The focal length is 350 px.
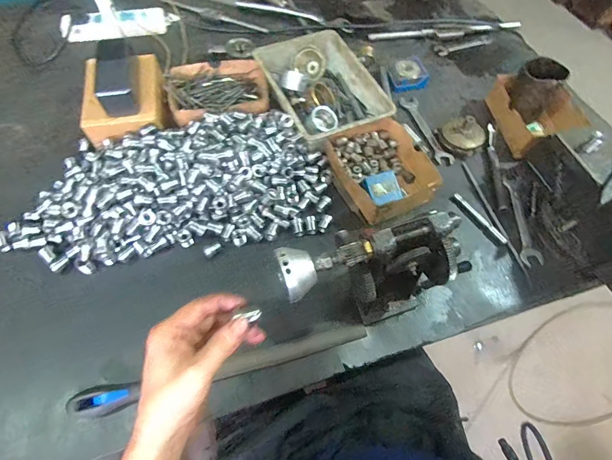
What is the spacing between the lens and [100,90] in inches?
22.14

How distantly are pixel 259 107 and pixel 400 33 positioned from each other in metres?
0.41

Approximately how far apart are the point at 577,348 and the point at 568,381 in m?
0.10

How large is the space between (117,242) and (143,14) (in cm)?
56.7

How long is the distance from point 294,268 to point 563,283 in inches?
17.79

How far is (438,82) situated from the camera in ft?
2.53

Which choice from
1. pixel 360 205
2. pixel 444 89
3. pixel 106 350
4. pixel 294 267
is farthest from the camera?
pixel 444 89

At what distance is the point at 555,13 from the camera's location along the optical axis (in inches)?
84.49

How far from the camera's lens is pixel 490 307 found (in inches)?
20.25

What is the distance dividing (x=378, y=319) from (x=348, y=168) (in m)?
0.25

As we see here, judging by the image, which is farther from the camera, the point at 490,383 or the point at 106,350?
the point at 490,383

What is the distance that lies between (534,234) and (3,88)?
1.00 m

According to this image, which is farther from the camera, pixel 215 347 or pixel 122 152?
pixel 122 152

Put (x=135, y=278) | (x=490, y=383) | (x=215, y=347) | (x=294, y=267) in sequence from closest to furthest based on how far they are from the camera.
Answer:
1. (x=215, y=347)
2. (x=294, y=267)
3. (x=135, y=278)
4. (x=490, y=383)

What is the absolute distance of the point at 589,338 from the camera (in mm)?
1057

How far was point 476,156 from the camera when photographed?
640mm

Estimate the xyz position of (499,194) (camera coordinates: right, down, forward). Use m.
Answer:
(0.331, -0.061, 0.606)

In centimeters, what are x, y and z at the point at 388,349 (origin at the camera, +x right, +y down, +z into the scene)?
(11.1, 16.1, 47.6)

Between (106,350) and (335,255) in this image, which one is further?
(106,350)

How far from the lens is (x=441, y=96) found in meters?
0.75

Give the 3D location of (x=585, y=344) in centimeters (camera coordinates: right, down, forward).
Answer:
(83.8, 34.4, 106.2)

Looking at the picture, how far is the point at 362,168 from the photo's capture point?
603 millimetres

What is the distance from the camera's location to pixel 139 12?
0.78 meters
